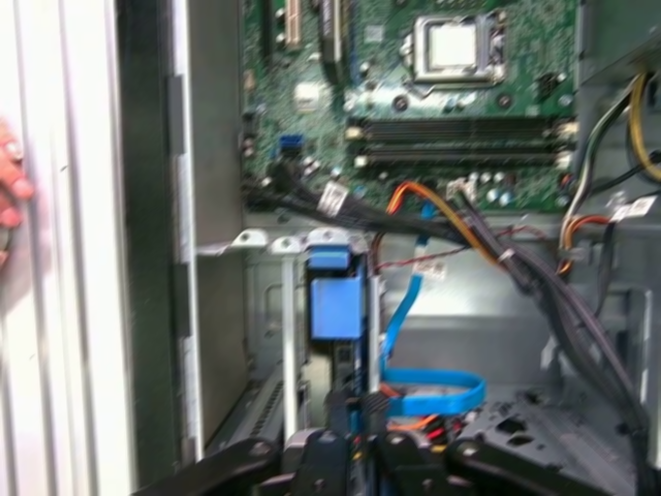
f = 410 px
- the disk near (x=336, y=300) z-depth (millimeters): 178
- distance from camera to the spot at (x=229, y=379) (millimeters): 284
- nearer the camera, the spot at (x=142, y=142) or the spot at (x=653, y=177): spot at (x=142, y=142)
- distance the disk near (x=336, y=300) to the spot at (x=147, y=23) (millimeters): 134
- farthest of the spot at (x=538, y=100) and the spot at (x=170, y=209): spot at (x=538, y=100)
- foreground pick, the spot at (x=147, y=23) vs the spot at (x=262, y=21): spot at (x=147, y=23)
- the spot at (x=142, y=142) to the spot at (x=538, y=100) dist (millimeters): 273
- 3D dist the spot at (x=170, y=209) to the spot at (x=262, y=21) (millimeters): 209
